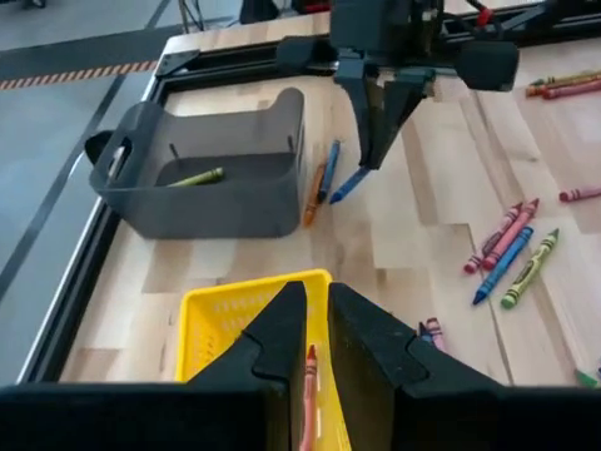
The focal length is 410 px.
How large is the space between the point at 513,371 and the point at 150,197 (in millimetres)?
320

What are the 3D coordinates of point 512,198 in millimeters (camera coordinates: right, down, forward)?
(198, -25, 389)

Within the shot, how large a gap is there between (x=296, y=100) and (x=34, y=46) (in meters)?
3.329

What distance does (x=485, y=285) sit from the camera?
331 millimetres

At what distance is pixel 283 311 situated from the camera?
0.085 meters

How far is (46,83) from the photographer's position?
2.482 m

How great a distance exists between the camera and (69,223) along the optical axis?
65.53 inches

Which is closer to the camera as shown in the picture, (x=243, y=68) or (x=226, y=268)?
(x=226, y=268)

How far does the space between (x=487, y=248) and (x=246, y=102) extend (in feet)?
1.179

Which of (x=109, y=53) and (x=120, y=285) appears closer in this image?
(x=120, y=285)

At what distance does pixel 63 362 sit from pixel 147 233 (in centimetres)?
14.0

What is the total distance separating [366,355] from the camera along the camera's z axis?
0.071m

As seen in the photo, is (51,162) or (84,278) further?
(51,162)

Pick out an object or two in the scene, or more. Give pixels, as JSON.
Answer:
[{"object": "red crayon", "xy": [311, 391]}, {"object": "olive crayon", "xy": [195, 178]}]

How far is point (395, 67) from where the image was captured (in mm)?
319

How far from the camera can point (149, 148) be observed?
18.22 inches

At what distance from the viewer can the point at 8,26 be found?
3.153m

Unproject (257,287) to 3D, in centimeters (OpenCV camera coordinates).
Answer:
(-3.3, 4.6, 30.2)
